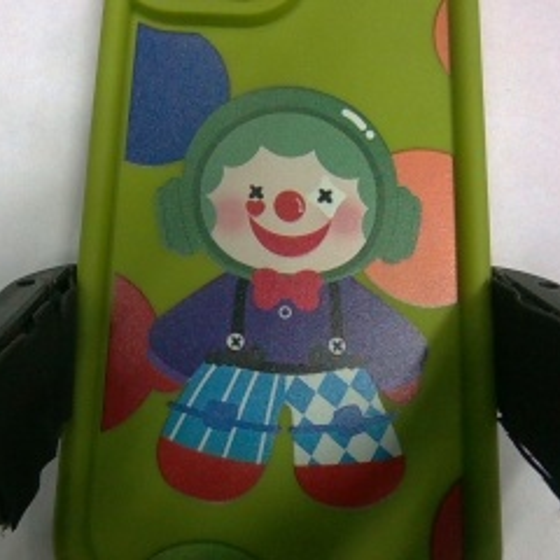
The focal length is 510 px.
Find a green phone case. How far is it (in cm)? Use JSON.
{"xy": [281, 432], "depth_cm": 8.1}
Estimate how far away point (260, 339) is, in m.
0.08
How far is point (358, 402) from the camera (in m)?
0.08
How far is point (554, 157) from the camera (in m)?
0.11
